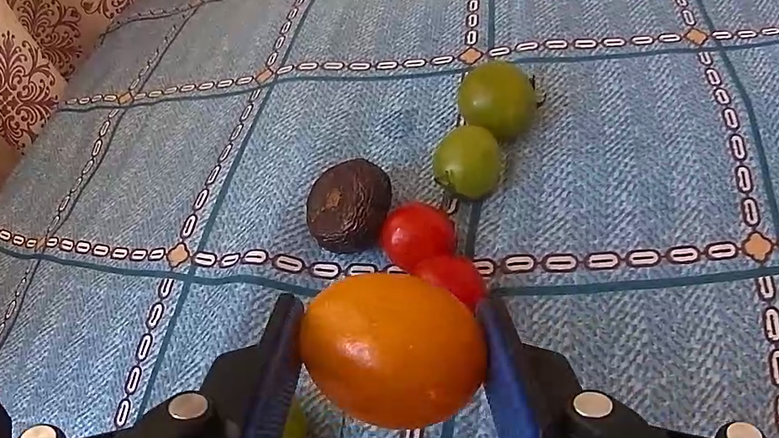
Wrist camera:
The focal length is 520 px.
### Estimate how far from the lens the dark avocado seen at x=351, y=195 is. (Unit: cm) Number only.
20.1

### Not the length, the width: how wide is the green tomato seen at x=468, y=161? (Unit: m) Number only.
0.028

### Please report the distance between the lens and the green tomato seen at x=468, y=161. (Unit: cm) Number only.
20.2

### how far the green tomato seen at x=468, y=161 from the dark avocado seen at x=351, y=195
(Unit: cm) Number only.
4.8

